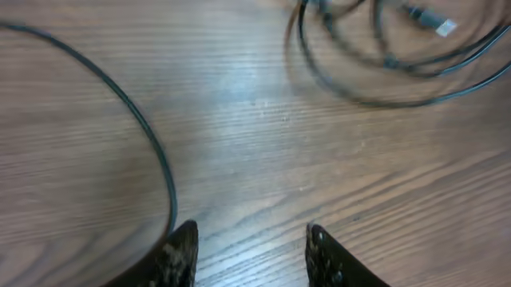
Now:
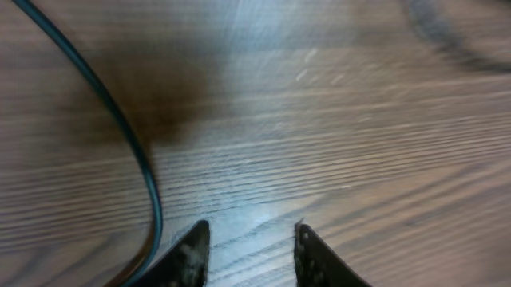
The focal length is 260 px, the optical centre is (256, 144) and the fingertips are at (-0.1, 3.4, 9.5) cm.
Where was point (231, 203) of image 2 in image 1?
[221, 201]
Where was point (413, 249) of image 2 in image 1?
[365, 240]
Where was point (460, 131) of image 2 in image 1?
[377, 147]
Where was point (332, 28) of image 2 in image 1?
[279, 85]
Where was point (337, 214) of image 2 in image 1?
[297, 211]
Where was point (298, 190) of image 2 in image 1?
[267, 191]
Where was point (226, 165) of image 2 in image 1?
[217, 174]
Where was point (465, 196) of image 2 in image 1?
[395, 196]
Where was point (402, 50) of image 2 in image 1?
[324, 96]
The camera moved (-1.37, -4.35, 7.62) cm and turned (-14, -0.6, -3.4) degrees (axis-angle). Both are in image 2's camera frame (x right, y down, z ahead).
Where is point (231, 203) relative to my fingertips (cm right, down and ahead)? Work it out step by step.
Match in image 1: (221, 201)
Lens distortion: small
Corrected for the turn = (221, 201) rotated by (14, 0.6, 3.4) degrees = (223, 135)
Shift in y = 135 - 203 = -68 px
Pixels from centre = 135 - 144 = -9 px
Depth = (focal length * move down - pixels from centre * move ahead) / shift = (260 * (-4.35) - (-9) * 7.62) / (-68) = (-1131 - (-68.58)) / (-68) = -1062.42 / (-68) = 15.6 cm
Right of the camera = (x - centre x) * depth / focal length = (231 - 256) * 15.6 / 260 = -1.5 cm
Down from the camera = (y - centre y) * depth / focal length = (203 - 144) * 15.6 / 260 = 3.5 cm
Offset = (right, down, depth) - fingertips = (-1.5, 3.5, 15.6) - (-0.1, 3.4, 9.5) = (-1.4, 0.1, 6.1) cm
Would closing now pinch that exact spot? no
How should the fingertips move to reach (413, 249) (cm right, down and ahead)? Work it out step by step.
Match in image 1: (365, 240)
Lens distortion: small
Corrected for the turn = (365, 240) rotated by (14, 0.6, 3.4) degrees = (358, 179)
Shift in y = 179 - 249 = -70 px
Pixels from centre = 179 - 144 = 35 px
Depth = (focal length * move down - pixels from centre * move ahead) / shift = (260 * (-4.35) - 35 * 7.62) / (-70) = (-1131 - 266.7) / (-70) = -1397.7 / (-70) = 20.0 cm
Right of the camera ~ 12.3 cm
Down from the camera ~ 8.2 cm
Offset = (right, down, depth) - fingertips = (12.3, 8.2, 20.0) - (-0.1, 3.4, 9.5) = (12.4, 4.8, 10.5) cm
Would closing now pinch that exact spot? no
